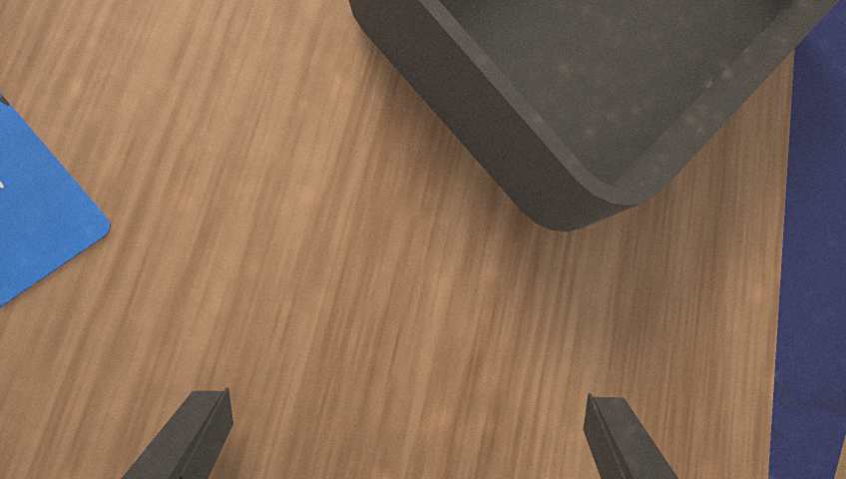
Question: If the jaws kept going straight ahead, would they pass within 2 cm of the surface at (x=531, y=382)? Reply YES or NO.
Answer: NO.

Question: Determine how far the end effector tips are from the surface at (x=637, y=301). (Unit: cm)
Answer: 8.4

Question: If the gripper moves 1 cm in the direction it points, is it still short of the surface at (x=531, y=382), or not? Reply YES or NO.
Answer: YES.

Question: Tell me how far the end effector's fingertips are from the surface at (x=639, y=8). (Unit: cm)
Answer: 15.4

